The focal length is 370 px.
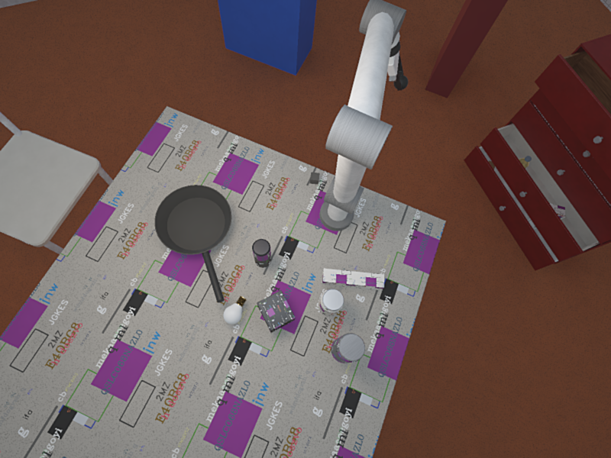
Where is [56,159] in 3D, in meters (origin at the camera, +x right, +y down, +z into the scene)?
(-1.084, -0.301, 1.605)

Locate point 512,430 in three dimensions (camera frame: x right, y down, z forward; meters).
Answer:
(0.991, 0.965, 1.764)

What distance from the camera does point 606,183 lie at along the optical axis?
1639mm

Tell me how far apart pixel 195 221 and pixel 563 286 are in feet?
6.560

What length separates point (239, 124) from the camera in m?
2.278

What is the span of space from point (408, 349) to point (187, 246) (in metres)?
1.260

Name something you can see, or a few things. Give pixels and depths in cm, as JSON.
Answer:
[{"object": "pan", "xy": [195, 224], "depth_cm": 120.7}, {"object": "box", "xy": [276, 311], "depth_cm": 107.0}, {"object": "jar", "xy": [331, 302], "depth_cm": 104.3}]

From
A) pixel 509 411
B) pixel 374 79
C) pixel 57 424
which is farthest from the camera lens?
pixel 509 411

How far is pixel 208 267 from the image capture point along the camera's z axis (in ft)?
3.640

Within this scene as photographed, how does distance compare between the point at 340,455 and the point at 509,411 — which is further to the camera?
the point at 509,411

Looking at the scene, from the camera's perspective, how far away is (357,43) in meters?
2.586

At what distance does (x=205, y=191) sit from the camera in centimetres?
122.5

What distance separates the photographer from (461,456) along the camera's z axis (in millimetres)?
1711

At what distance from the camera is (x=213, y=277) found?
1.092 meters

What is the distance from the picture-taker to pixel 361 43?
258.9cm

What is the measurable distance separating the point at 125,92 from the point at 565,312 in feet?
9.383

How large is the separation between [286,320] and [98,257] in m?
0.623

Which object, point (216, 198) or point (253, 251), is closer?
point (253, 251)
